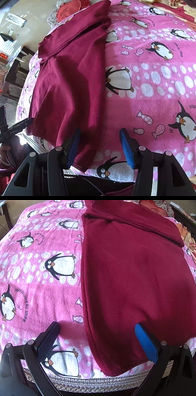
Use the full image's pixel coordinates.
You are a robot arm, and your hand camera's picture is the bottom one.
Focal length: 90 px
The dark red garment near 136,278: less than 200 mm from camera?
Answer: yes
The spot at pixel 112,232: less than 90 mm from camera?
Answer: no
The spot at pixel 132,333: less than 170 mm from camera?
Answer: yes
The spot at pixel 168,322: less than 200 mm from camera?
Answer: yes
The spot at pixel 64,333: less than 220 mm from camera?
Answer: yes
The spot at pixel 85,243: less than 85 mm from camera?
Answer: no
